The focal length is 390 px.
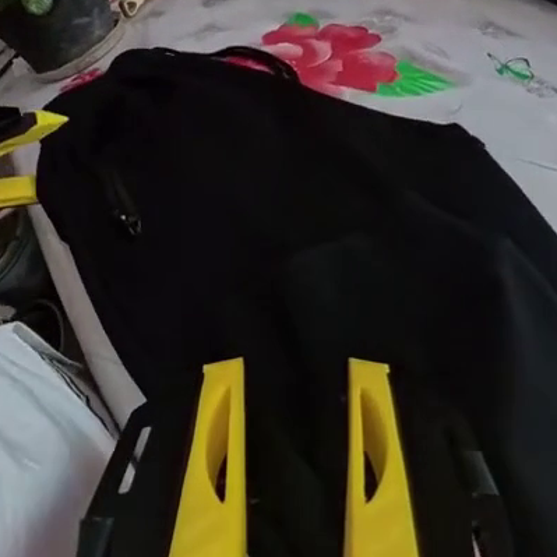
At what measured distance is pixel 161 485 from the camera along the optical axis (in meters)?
0.072

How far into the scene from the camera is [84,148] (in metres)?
0.302

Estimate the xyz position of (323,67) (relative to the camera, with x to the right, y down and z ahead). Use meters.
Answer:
(0.039, -0.187, 0.330)

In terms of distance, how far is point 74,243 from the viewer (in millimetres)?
267

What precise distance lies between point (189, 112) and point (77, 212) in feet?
0.367

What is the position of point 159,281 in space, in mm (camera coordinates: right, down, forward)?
(-71, 0, 234)

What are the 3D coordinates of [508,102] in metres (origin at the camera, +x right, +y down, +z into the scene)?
(0.173, -0.143, 0.267)

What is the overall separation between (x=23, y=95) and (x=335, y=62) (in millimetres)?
446

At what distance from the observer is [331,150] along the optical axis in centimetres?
25.2

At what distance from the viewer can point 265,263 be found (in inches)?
8.75

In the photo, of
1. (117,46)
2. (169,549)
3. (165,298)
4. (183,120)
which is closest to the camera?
(169,549)

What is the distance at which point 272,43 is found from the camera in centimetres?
37.2

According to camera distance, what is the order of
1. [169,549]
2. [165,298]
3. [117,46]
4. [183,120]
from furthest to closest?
[117,46] → [183,120] → [165,298] → [169,549]

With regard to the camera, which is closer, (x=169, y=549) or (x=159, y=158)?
(x=169, y=549)

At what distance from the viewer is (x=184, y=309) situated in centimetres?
22.2

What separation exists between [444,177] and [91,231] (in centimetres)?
23.7

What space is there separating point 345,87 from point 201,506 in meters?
0.322

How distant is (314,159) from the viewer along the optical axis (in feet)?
0.826

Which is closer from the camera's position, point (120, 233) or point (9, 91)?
point (120, 233)

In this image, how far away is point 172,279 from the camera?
0.232 meters

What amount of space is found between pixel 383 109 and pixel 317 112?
5.3 centimetres

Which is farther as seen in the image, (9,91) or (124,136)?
(9,91)
